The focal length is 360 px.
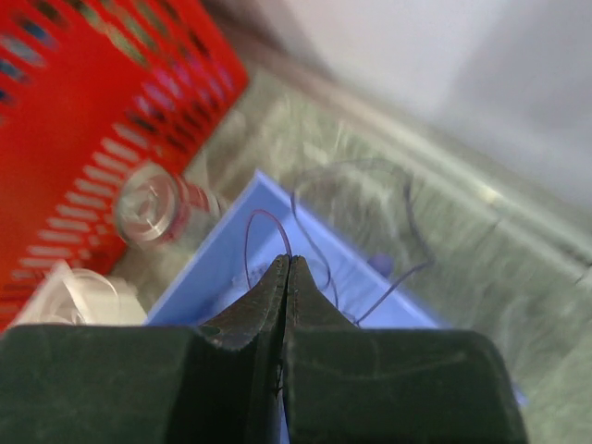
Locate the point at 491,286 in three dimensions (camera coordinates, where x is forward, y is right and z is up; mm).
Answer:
(267, 140, -49)

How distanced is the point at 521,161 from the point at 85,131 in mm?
343

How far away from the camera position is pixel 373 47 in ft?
0.906

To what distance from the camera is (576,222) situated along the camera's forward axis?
26.7 cm

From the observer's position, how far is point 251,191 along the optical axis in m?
0.287

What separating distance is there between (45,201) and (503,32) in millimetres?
353

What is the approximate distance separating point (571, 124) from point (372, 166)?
0.506 ft

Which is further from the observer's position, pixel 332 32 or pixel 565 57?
pixel 332 32

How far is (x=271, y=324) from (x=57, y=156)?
0.967 feet

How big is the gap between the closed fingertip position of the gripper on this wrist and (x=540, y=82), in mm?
158

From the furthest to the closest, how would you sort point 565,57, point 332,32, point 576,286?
point 332,32 → point 576,286 → point 565,57

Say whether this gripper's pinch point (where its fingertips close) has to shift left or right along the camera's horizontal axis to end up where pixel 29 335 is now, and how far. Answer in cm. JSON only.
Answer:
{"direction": "left", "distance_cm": 2.0}

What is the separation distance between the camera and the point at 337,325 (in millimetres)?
81

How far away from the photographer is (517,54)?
6.93 inches

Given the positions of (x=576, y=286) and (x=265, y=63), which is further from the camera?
(x=265, y=63)

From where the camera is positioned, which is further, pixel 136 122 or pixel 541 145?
pixel 136 122

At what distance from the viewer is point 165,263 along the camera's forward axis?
398 millimetres

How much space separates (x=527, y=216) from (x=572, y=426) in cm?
14.2

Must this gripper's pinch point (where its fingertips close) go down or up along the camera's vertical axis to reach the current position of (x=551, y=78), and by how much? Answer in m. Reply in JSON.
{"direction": "up", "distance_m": 0.087}

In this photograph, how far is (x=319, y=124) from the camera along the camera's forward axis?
0.357 metres

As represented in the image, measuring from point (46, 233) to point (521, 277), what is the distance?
1.317 ft

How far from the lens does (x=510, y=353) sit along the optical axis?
254 mm

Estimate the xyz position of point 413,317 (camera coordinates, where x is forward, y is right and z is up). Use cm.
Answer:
(28.1, 8.5, -7.6)

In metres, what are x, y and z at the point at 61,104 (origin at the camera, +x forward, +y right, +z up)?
(0.267, -0.179, 0.086)

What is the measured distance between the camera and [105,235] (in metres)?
0.389

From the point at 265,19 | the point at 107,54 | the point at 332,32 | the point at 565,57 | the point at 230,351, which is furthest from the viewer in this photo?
the point at 265,19

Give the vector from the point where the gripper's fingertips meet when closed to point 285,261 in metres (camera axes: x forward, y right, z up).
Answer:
(-0.012, -0.001, 0.003)
